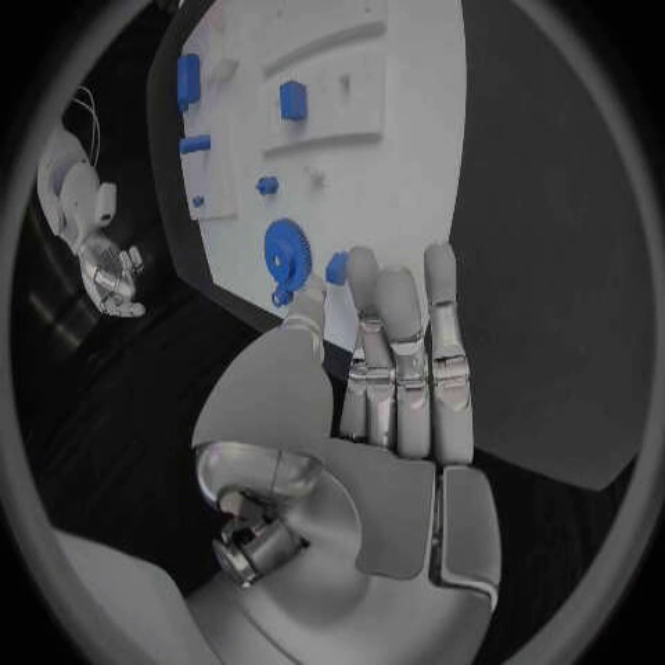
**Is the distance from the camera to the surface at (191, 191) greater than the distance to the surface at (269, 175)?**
yes

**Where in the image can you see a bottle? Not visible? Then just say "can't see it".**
can't see it

